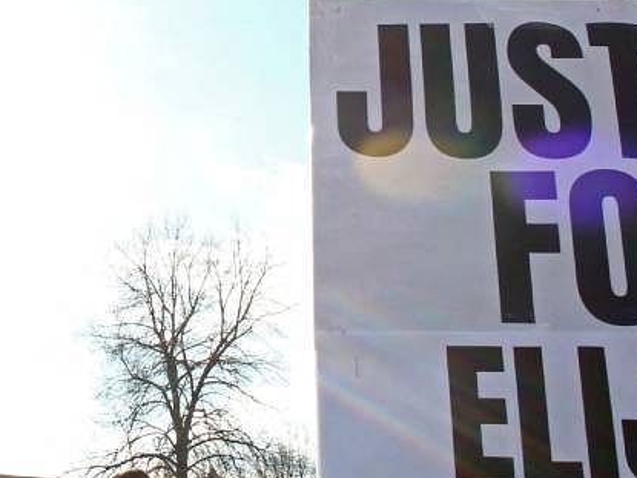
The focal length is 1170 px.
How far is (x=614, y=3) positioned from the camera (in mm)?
3218

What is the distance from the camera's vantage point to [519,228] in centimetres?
288

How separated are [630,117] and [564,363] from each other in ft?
2.29

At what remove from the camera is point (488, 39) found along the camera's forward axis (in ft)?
10.3

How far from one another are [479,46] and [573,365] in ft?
2.83

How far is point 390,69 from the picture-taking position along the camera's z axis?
301 centimetres

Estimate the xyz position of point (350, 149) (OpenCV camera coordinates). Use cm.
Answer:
(7, -21, 287)

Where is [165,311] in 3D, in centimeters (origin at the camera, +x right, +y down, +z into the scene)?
(-407, 192, 3080)

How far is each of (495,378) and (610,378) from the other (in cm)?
25

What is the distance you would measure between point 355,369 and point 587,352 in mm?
529

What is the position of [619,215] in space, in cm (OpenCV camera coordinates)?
(69, -6, 295)

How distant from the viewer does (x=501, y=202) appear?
2899 mm

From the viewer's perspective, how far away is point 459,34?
312 centimetres

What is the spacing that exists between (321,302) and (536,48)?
37.3 inches

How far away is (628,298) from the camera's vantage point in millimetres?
2861

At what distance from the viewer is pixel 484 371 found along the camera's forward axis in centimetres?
272

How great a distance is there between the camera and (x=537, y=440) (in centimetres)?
266

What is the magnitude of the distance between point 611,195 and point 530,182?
198mm
